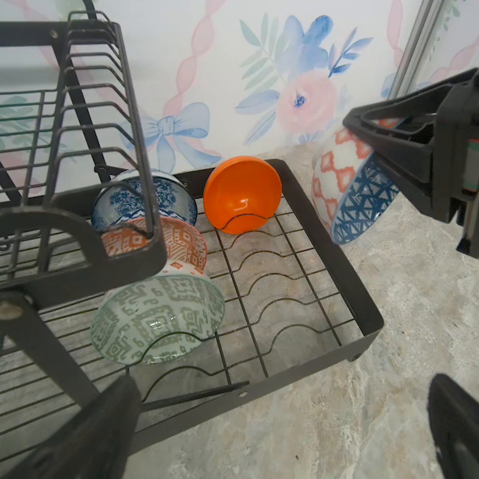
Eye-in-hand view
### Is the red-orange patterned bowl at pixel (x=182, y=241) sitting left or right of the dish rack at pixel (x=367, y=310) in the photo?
Left

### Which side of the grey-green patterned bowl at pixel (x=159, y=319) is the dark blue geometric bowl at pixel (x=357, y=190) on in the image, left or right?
Right

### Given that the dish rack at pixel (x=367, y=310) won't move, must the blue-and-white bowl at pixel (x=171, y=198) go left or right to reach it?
Right

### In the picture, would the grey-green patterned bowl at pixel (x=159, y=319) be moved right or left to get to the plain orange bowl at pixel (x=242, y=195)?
Right

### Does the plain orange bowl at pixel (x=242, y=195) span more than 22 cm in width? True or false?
False

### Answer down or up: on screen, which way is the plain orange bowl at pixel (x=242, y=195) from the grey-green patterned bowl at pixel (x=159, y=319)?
Up

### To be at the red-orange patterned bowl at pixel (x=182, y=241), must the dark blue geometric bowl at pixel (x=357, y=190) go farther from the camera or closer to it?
Farther

